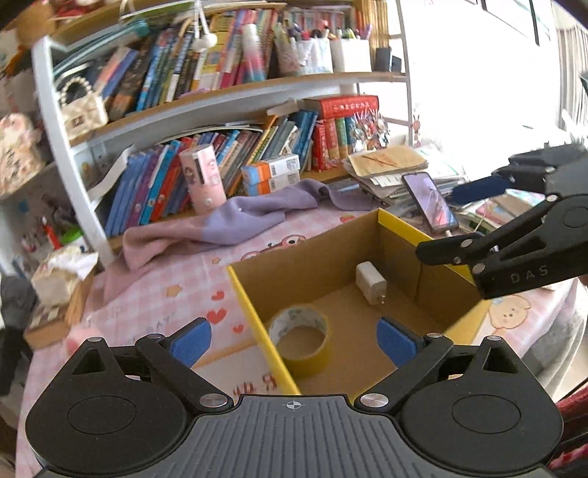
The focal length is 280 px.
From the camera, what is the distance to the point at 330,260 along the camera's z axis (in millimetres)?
391

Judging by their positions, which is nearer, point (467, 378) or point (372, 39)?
point (467, 378)

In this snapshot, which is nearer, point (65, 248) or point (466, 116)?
point (65, 248)

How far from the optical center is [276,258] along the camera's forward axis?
0.349 meters

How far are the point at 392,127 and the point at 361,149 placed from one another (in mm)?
187

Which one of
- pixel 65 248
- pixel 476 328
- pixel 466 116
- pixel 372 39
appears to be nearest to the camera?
pixel 476 328

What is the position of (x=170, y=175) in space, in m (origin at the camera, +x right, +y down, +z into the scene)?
(-0.312, -0.194, 0.614)

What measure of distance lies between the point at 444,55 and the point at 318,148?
999 mm

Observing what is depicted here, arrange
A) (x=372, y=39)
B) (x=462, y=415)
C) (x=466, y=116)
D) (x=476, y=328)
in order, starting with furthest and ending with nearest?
(x=466, y=116) → (x=372, y=39) → (x=476, y=328) → (x=462, y=415)

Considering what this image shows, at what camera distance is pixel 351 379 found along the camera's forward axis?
301 mm

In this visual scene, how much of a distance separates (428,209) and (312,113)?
0.416m

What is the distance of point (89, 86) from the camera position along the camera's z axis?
39.1cm

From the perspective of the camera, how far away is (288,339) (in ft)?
1.182

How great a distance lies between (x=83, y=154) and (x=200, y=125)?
360 millimetres

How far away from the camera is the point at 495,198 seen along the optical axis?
473mm

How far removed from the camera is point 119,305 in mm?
458

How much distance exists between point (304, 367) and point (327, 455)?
272mm

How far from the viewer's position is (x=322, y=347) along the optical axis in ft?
0.982

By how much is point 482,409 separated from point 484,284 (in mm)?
86

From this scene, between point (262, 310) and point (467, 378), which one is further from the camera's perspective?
point (262, 310)

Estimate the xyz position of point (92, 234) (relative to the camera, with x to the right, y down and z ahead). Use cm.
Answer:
(-48.1, -4.7, 52.0)

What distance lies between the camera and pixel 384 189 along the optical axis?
578 mm

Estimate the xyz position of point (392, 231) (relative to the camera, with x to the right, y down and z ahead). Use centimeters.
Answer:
(13.8, -3.2, 37.7)
